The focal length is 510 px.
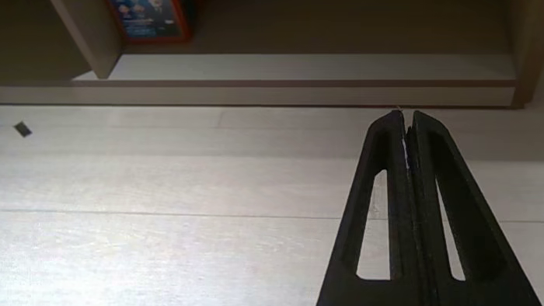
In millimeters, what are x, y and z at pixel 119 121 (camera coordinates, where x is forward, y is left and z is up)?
(1068, 292, 63)

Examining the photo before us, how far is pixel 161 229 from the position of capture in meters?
0.892

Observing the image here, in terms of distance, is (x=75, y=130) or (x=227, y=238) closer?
(x=227, y=238)

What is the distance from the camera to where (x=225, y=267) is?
0.823 meters

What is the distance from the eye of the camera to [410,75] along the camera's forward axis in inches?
35.74

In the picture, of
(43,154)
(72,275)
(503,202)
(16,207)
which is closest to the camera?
(503,202)

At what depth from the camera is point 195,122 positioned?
1033 mm

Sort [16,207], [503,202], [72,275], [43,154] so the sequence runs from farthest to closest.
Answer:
1. [43,154]
2. [16,207]
3. [72,275]
4. [503,202]

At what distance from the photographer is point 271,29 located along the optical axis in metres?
1.052

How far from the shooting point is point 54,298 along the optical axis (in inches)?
33.32

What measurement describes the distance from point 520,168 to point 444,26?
0.331 metres

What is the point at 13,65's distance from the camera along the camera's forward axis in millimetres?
1113

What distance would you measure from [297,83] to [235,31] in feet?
0.663

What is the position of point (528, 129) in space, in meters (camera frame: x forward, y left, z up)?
(0.876, -0.478, 0.045)

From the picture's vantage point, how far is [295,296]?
0.772 m

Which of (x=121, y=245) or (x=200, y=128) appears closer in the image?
(x=121, y=245)

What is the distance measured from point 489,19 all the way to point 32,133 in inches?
36.98

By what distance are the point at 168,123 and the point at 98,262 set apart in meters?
0.299

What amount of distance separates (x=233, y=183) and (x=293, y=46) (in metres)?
0.301

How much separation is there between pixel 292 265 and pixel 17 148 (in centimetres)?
60.6

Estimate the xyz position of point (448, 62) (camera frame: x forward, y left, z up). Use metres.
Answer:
(0.911, -0.333, 0.172)

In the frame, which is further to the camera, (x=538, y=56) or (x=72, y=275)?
(x=72, y=275)

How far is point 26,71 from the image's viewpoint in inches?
43.13
